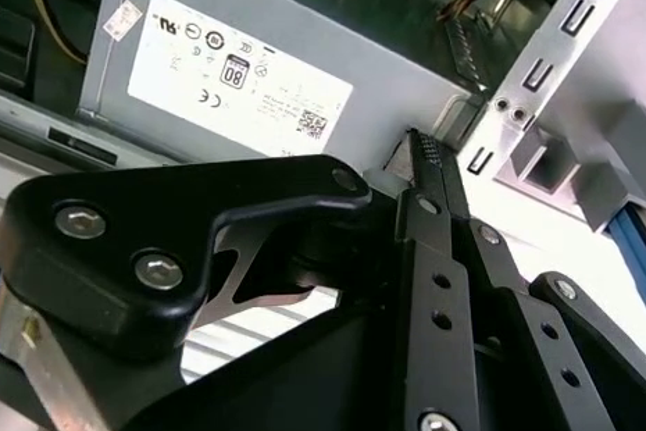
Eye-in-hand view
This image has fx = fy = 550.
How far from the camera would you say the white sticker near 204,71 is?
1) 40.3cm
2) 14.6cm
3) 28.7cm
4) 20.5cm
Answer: 4
